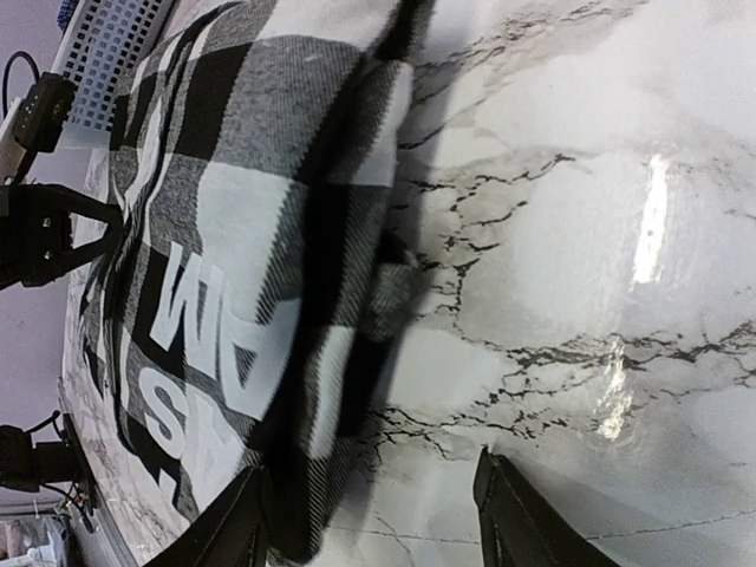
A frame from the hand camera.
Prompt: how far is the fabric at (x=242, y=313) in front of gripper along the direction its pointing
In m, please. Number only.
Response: 0.018

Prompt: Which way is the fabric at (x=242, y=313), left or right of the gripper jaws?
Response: left

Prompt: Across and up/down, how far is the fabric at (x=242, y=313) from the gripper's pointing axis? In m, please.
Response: left by 0.030; up by 0.040

